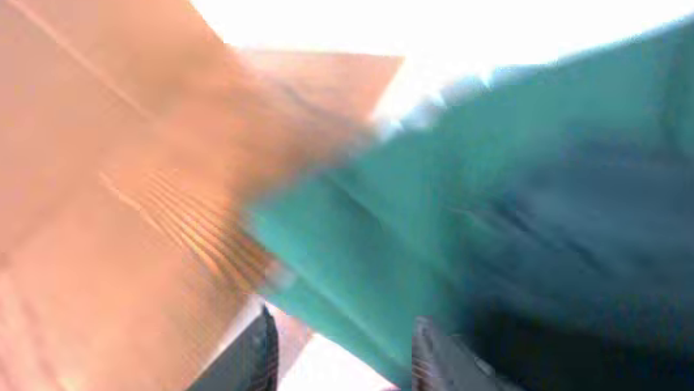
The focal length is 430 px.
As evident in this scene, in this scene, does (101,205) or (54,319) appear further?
(101,205)

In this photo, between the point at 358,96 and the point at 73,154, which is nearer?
the point at 358,96

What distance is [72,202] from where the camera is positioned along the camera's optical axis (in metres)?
0.695

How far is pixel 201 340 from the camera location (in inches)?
15.73

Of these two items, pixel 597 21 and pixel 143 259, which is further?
pixel 143 259

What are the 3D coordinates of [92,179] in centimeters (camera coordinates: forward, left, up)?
(70.4, 42.7, 2.7)

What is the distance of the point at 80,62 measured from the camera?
2.173ft

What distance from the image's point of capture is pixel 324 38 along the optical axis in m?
0.611

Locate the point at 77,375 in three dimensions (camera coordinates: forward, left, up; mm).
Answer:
(450, 289, -193)

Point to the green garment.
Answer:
[480, 221]

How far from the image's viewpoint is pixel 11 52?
60.2 cm

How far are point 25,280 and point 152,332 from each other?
0.326 m

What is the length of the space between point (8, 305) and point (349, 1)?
63.3cm

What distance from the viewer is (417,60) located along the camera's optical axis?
49.4 centimetres

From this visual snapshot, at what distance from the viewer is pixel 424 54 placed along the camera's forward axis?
49.5 centimetres

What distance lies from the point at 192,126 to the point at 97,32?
222 millimetres

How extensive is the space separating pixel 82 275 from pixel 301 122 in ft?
1.159

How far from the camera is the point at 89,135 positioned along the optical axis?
2.311 feet
